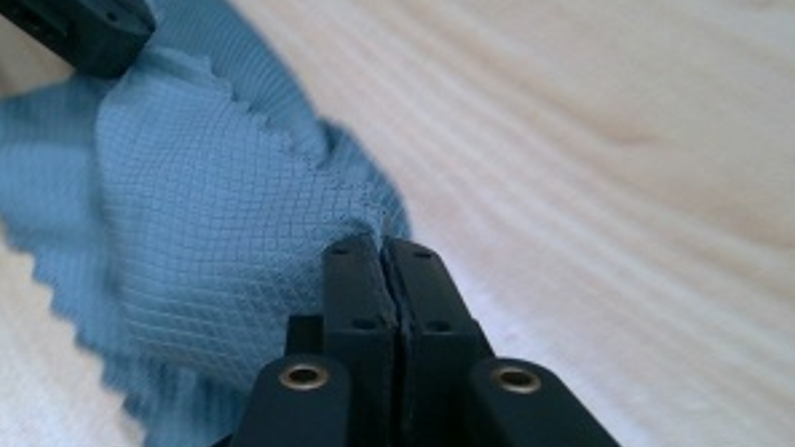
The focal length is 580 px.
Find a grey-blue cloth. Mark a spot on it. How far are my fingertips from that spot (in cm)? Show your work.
Where the fingertips would meet: at (374, 301), depth ≈ 11.2 cm
Grey-blue cloth: at (169, 180), depth ≈ 13.8 cm
Forward = object depth − fingertip depth = 13.8 − 11.2 = 2.6 cm
Right of the fingertips ≈ -4.6 cm
Down from the fingertips ≈ -2.7 cm
Distance = √(forward² + right² + down²) = √(2.6² + (-4.6)² + (-2.7)²) = 5.9 cm
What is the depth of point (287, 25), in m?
0.220
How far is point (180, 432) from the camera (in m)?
0.123
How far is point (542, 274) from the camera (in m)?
0.160
